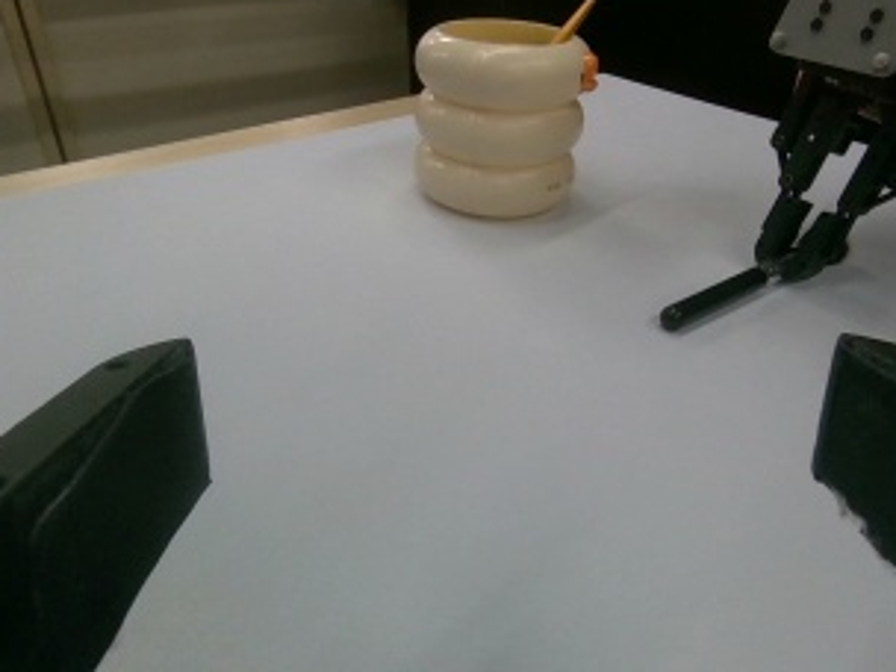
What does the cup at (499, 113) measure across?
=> Approx. 0.096 metres.
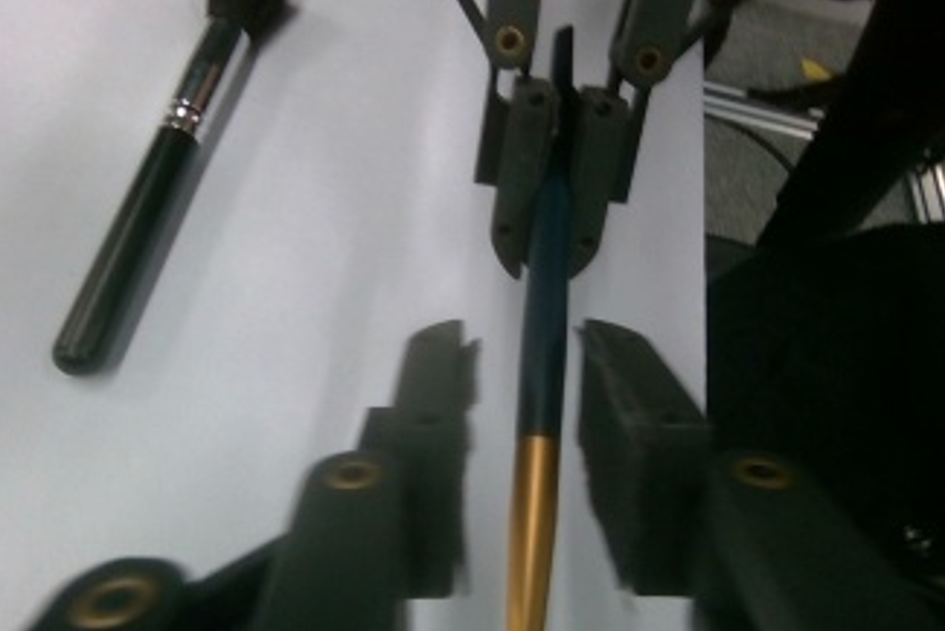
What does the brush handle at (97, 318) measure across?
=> Approx. 0.011 metres.
